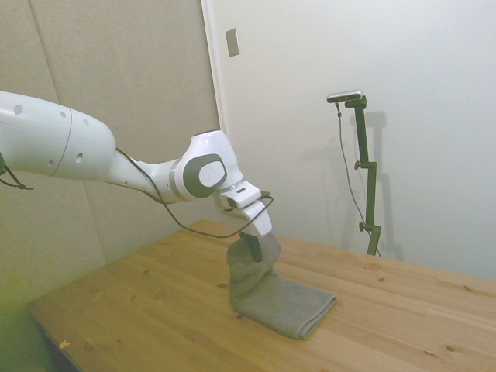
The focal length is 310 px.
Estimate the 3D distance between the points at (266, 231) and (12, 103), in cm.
49.3
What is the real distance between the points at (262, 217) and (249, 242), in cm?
11.7
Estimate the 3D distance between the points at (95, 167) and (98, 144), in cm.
3.7
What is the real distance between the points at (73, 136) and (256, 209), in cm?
37.5
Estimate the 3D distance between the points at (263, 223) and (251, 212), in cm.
3.8
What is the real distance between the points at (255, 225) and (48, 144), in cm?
40.6
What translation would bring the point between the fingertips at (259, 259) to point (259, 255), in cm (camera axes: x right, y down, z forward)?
0.0, -1.3, -1.2
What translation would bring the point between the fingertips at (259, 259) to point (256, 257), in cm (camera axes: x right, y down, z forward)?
-0.6, -0.8, -1.5
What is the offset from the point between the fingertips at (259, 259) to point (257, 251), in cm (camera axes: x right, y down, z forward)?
-0.5, -2.4, -1.8
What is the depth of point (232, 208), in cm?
72.1
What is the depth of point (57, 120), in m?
0.43
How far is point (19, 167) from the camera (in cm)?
42.3
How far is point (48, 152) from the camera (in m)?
0.42
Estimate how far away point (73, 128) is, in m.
0.45
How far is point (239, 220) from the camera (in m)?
0.73
